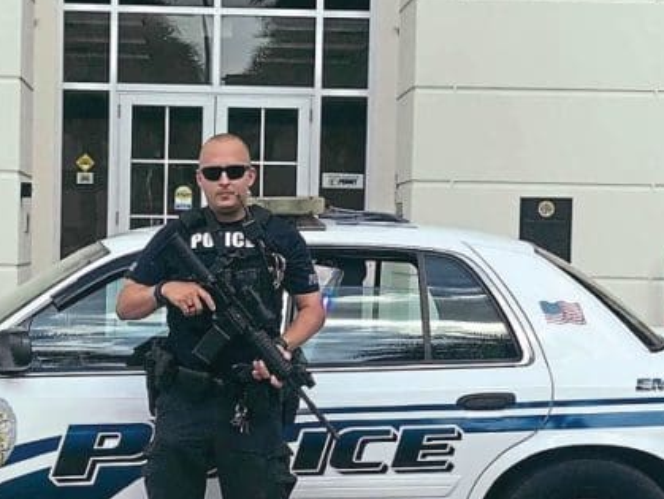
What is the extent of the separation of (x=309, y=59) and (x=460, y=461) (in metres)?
8.86

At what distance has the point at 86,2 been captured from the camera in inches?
589

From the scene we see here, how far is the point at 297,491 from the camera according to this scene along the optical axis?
655 centimetres

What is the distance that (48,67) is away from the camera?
14.8m

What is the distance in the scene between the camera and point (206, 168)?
6127 millimetres

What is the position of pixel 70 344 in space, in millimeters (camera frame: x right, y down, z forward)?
(-966, 351, 6564)

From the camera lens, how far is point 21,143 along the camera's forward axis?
45.0 feet

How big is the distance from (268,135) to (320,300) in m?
8.92

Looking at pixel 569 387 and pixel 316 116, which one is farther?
pixel 316 116

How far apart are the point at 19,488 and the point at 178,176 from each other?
8.70m

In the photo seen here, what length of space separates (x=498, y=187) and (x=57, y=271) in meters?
7.53

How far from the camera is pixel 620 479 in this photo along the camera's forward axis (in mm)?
6662

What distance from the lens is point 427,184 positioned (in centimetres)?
1393

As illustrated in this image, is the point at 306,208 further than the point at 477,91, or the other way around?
the point at 477,91

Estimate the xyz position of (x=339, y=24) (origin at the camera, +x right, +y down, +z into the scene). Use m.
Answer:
(0.06, -1.89, 15.14)

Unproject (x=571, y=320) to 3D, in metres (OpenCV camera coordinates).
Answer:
(0.91, 0.27, 6.83)

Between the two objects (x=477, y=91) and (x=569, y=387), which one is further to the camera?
(x=477, y=91)

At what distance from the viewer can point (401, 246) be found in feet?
22.5

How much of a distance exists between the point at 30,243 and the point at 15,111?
4.51ft

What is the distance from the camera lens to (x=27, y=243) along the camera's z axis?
46.9ft

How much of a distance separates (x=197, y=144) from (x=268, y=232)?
9.02 meters
